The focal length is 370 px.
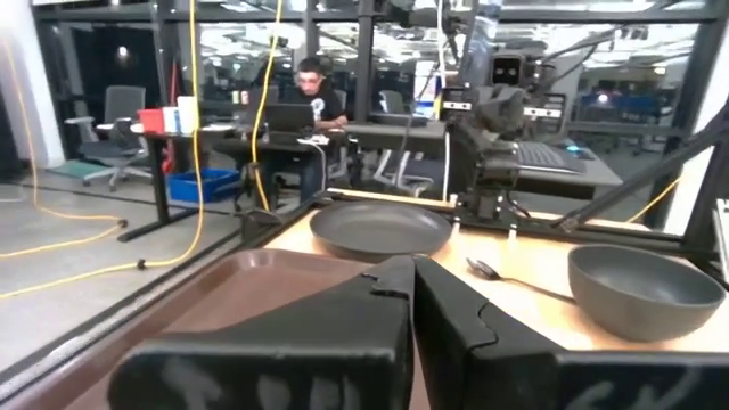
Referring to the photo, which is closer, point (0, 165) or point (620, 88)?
point (620, 88)

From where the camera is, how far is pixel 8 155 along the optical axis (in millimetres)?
4097

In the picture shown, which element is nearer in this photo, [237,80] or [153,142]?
[153,142]

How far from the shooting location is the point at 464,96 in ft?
1.95

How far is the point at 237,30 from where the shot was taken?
158.72 inches

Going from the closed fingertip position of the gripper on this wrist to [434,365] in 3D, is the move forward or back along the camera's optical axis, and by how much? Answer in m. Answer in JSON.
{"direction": "back", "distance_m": 0.034}

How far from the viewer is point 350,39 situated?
365.2 centimetres

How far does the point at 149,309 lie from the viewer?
0.42m

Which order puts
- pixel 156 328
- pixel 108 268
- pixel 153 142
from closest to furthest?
pixel 156 328, pixel 108 268, pixel 153 142

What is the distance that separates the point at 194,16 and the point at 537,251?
15.107ft

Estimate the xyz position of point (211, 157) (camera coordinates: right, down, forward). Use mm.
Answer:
(-1715, -564, 4029)

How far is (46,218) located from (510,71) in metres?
4.09

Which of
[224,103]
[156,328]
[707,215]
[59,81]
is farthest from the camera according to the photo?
[59,81]

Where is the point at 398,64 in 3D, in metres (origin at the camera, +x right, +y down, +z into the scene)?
(0.234, -1.124, 2.856)

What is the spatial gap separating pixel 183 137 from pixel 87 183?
8.750 feet

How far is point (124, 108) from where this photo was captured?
416.2 centimetres

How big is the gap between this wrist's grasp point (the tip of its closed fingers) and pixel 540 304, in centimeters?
46.3

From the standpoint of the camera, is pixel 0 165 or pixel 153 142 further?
pixel 0 165

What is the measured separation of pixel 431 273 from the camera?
89 mm

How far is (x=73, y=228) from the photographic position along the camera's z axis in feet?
10.00

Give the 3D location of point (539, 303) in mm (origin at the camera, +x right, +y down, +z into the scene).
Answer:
(234, 129, 502)

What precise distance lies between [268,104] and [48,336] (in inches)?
67.12

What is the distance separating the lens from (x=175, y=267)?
250.9 cm

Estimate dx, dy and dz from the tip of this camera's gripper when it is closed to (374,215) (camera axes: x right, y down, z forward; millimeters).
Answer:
(3, -5, 675)

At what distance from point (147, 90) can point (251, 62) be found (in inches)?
56.23

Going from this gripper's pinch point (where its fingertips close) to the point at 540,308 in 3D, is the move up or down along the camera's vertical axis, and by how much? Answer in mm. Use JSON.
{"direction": "down", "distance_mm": 113}

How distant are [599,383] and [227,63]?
4668 millimetres
